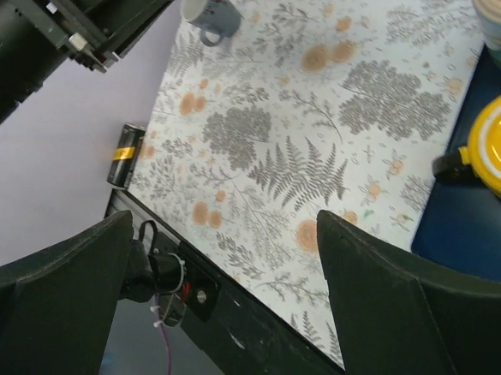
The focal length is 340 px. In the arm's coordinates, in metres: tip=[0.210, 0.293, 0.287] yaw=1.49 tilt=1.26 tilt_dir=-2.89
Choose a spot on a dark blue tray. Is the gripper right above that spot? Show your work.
Dark blue tray: pixel (458, 235)
Spot straight below the gripper: (420, 241)
Error right in the picture ≈ 0.033 m
Error up in the picture ≈ 0.004 m
Picture right, in the arm's axes = (cos(yaw), sin(yaw)) = (cos(1.49), sin(1.49)) = (0.081, 0.997)
Picture up, in the arm's axes = (-sin(yaw), cos(yaw)) = (-0.997, 0.081)
Move = error right × picture right + error up × picture up = 0.033 × (0.081, 0.997) + 0.004 × (-0.997, 0.081) = (-0.001, 0.033) m
New position = tip + move = (0.210, 0.293) + (-0.001, 0.033) = (0.209, 0.326) m
Length of the move = √((-0.001)² + 0.033²) = 0.033 m
Lined up (within 0.02 m)? 0.033 ≥ 0.02, so no
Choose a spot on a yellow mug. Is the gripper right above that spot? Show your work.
Yellow mug: pixel (477, 160)
Spot straight below the gripper: (420, 241)
Error right in the picture ≈ 0.069 m
Error up in the picture ≈ 0.052 m
Picture right, in the arm's axes = (cos(yaw), sin(yaw)) = (cos(1.49), sin(1.49)) = (0.081, 0.997)
Picture up, in the arm's axes = (-sin(yaw), cos(yaw)) = (-0.997, 0.081)
Move = error right × picture right + error up × picture up = 0.069 × (0.081, 0.997) + 0.052 × (-0.997, 0.081) = (-0.046, 0.073) m
New position = tip + move = (0.210, 0.293) + (-0.046, 0.073) = (0.164, 0.366) m
Length of the move = √((-0.046)² + 0.073²) = 0.086 m
Lined up (within 0.02 m)? 0.086 ≥ 0.02, so no
